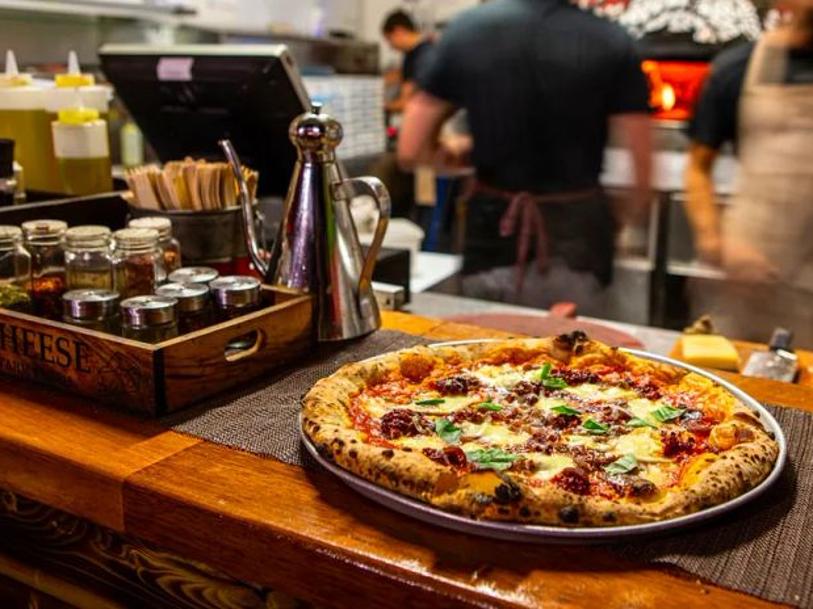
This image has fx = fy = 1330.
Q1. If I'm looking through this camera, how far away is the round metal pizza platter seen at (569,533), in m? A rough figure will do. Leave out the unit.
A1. 0.81

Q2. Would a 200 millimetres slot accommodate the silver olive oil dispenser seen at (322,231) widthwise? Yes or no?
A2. yes

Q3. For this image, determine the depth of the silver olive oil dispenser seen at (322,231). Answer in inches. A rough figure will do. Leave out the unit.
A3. 45

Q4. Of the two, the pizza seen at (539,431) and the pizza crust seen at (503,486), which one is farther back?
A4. pizza

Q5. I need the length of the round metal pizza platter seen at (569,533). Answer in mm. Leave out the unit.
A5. 282

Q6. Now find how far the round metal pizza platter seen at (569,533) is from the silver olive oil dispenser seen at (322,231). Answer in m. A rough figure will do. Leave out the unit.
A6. 0.42

